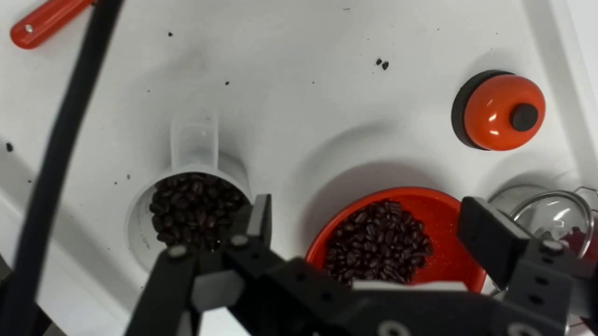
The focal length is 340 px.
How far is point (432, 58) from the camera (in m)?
0.292
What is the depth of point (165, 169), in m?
0.286
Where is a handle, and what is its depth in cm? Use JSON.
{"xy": [194, 129], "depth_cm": 28.0}
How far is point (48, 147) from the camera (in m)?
0.266
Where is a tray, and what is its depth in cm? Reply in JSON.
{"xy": [337, 131], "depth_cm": 29.8}
